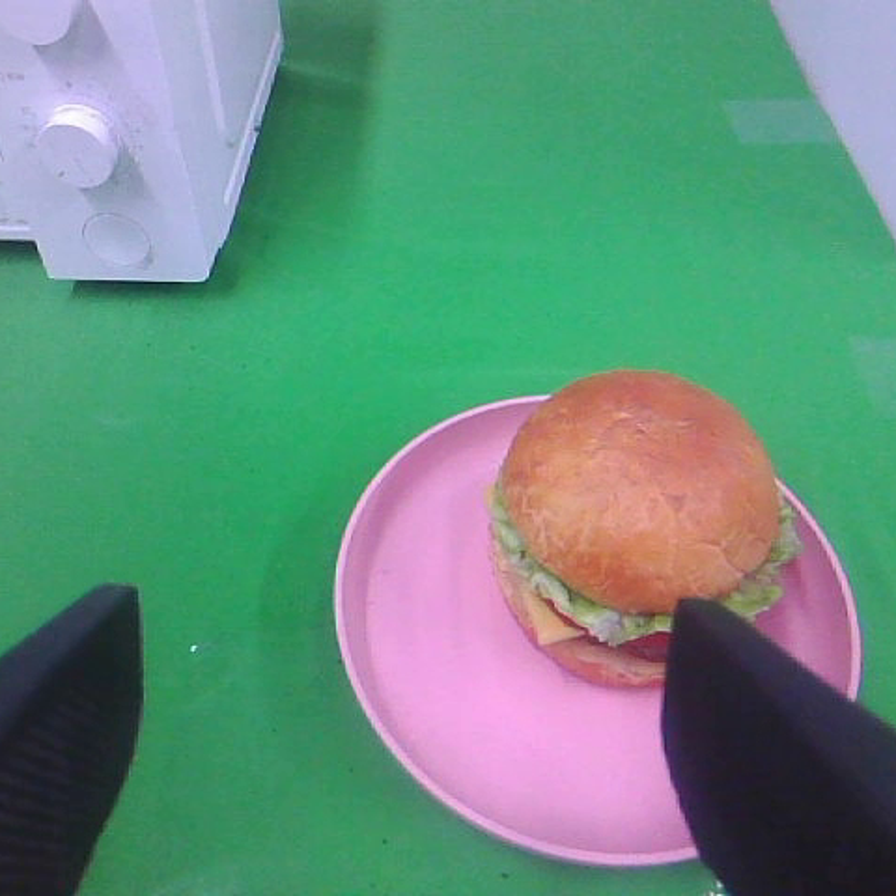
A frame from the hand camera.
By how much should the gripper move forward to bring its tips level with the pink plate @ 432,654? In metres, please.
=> Around 0.201 metres
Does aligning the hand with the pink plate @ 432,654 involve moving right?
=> Yep
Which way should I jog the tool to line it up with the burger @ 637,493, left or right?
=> Right
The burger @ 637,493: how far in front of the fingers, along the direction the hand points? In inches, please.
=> Around 6.7 inches
